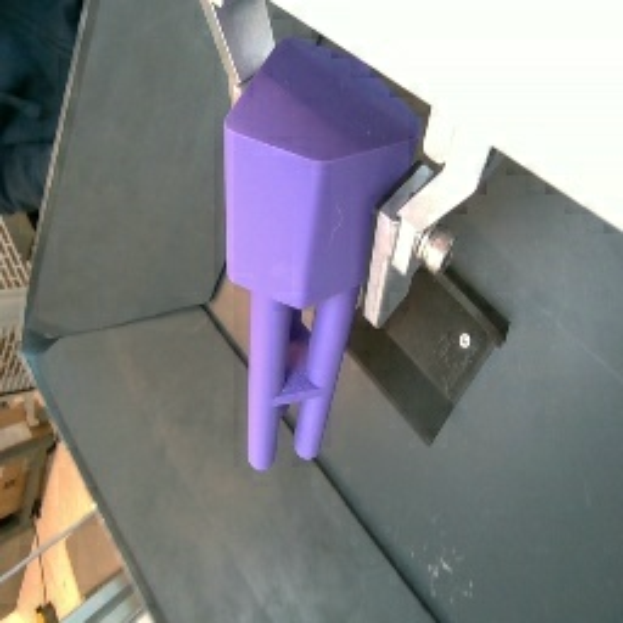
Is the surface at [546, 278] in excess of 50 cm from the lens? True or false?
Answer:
False.
